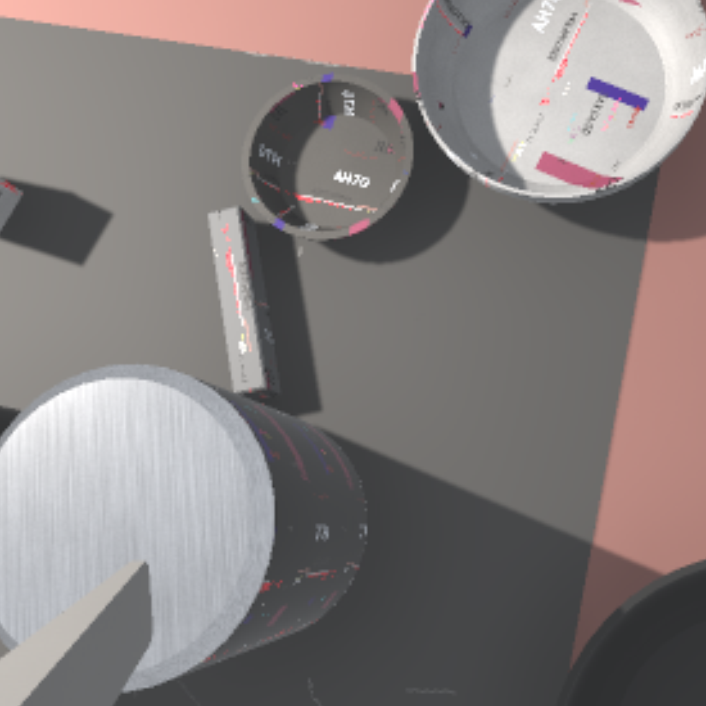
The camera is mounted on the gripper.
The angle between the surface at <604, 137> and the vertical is 90 deg.
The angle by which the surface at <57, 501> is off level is 0 deg.
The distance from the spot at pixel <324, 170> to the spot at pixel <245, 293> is 5.5 cm.
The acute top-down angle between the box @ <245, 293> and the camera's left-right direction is 80 deg.
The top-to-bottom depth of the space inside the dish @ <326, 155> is 1.5 cm.
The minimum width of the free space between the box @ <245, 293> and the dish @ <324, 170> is 0.5 cm.
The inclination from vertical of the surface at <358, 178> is 90 deg.
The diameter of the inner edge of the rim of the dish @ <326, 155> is 5.5 cm.
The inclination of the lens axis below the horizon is 74 deg.
